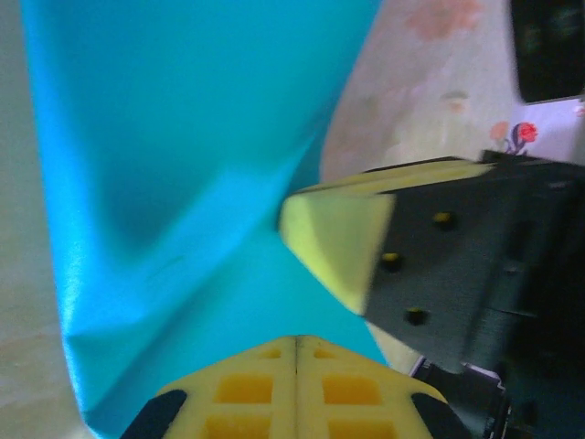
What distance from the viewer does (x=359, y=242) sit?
9.9cm

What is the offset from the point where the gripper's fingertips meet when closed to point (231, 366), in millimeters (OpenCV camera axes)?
(-14, 0, -22)

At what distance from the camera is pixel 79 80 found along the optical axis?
0.213ft

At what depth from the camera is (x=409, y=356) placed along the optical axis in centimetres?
32.6

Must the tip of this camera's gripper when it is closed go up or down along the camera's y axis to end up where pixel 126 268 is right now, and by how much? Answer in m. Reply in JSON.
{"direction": "up", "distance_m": 0.019}

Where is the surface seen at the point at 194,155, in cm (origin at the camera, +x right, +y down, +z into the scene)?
(-2.4, -1.6, 8.9)

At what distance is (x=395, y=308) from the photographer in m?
0.101

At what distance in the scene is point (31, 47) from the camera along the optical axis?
59 mm

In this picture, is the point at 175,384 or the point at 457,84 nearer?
the point at 175,384

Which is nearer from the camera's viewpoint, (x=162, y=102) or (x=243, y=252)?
(x=162, y=102)

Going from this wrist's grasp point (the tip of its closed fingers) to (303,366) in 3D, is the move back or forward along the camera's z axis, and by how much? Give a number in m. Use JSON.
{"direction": "back", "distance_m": 0.022}

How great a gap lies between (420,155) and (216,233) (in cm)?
17.1

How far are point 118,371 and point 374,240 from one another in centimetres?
7.2

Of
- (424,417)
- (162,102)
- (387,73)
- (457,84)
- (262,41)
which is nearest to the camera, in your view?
(424,417)

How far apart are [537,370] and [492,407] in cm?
30.5

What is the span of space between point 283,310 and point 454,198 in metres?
0.077

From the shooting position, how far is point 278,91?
0.360 feet

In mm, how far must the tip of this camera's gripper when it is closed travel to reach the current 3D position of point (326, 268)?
22

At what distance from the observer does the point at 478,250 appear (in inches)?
3.66

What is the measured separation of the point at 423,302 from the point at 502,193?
35 mm

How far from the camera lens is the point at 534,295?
97 mm

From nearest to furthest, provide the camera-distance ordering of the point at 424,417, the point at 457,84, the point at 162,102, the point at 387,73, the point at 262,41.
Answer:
the point at 424,417, the point at 162,102, the point at 262,41, the point at 387,73, the point at 457,84

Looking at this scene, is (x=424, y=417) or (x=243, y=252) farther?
(x=243, y=252)

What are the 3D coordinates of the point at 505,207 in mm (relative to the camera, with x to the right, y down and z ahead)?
(53, -3, 89)

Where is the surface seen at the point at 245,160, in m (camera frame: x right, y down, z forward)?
(-0.014, -0.017, 0.104)

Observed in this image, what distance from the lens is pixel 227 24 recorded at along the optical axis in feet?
0.293

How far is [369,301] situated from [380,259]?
0.013 m
